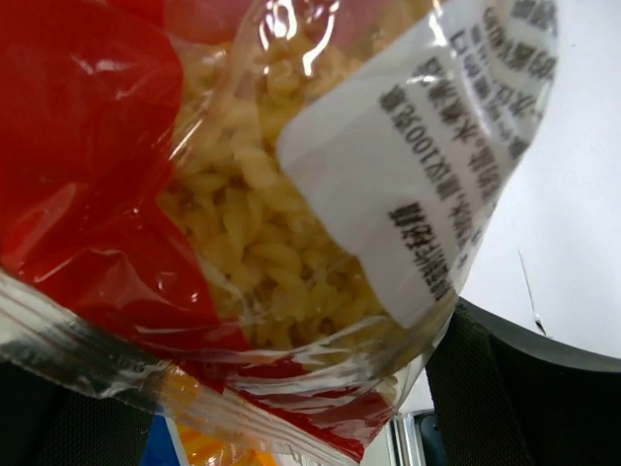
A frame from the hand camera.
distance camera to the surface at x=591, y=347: 36.0 cm
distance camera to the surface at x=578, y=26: 49.1 cm
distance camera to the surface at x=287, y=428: 10.3 cm
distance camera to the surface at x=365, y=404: 10.1 cm
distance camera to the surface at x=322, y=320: 6.9 cm
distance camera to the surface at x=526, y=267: 37.2 cm
